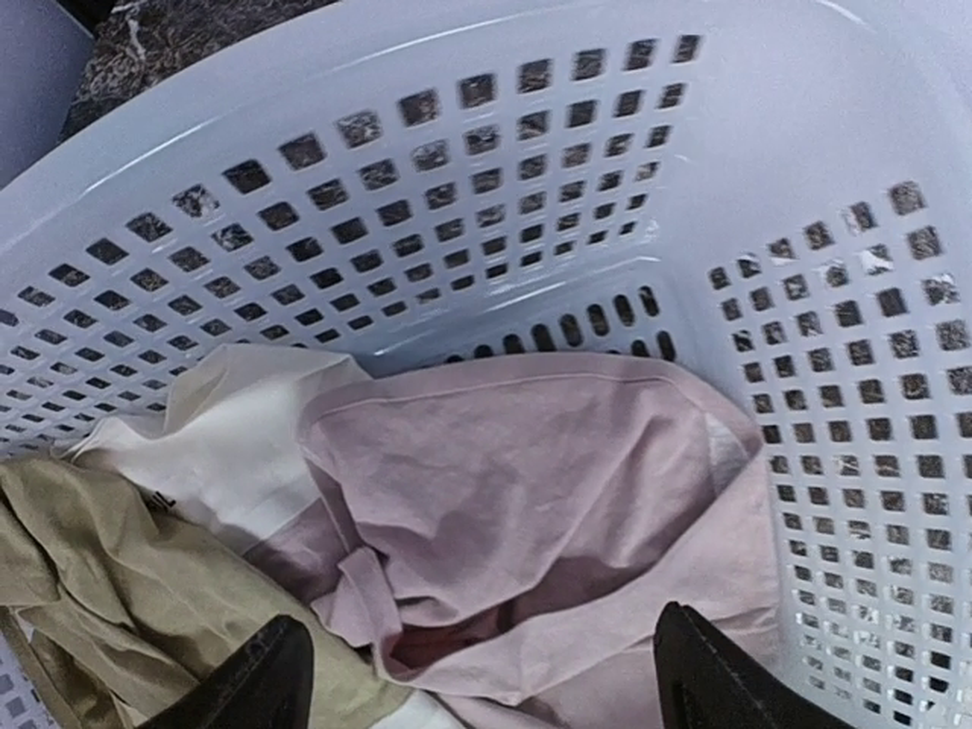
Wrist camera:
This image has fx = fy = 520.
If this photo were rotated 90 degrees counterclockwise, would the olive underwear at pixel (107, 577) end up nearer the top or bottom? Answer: Bottom.
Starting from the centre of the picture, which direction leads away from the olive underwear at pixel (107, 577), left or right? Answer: Right.
